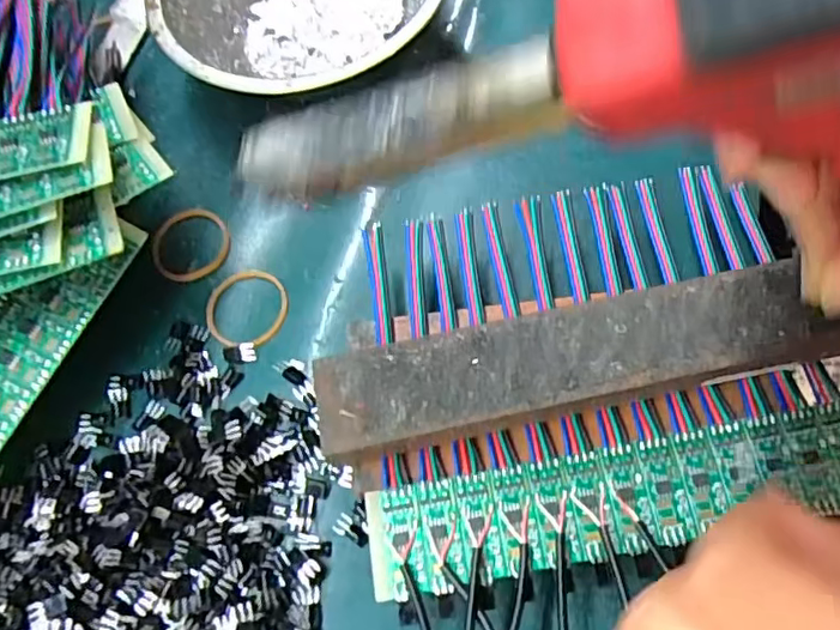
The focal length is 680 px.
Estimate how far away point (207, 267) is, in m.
0.28
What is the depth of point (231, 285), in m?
0.26
